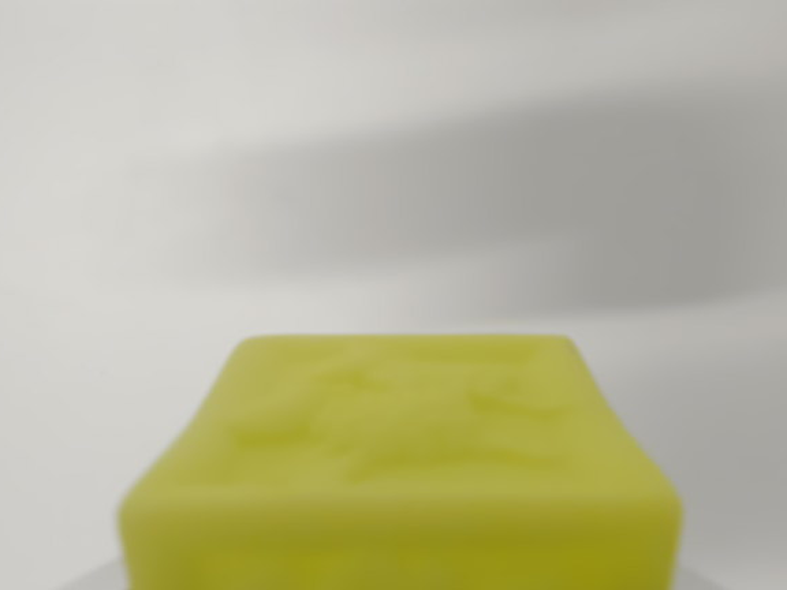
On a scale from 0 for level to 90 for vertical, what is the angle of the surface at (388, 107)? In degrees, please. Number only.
0
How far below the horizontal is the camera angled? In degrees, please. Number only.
76
